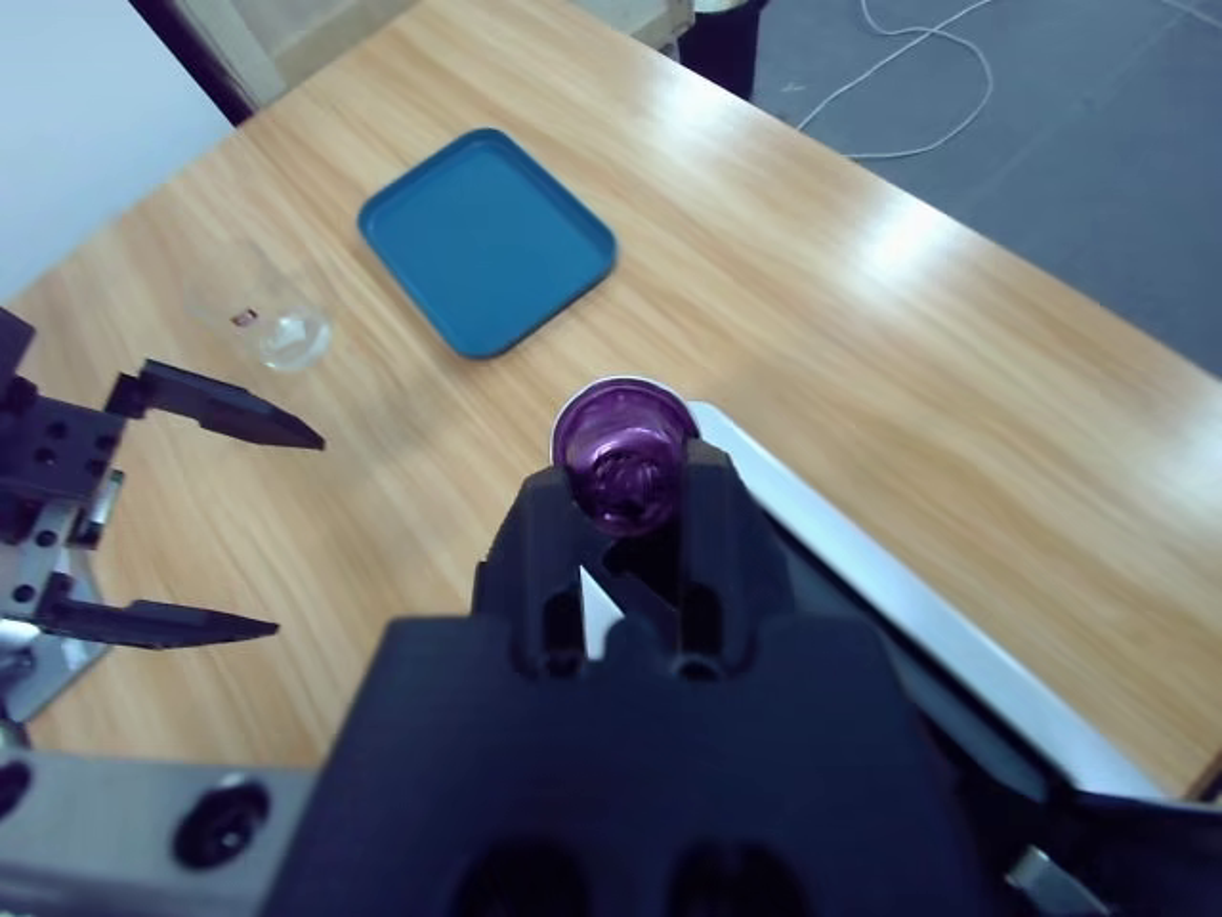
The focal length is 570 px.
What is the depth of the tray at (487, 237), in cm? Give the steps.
Real span ≈ 17.0 cm
Edge pixels: (409, 297), (560, 183)
Apparent span = √((560 − 409)² + (297 − 183)²) = 189 px
Depth = focal length × real span ÷ apparent span = 570 × 17.0 ÷ 189 = 51.3 cm
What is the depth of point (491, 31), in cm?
61.8
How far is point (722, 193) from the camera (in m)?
0.483
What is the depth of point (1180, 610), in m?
0.319
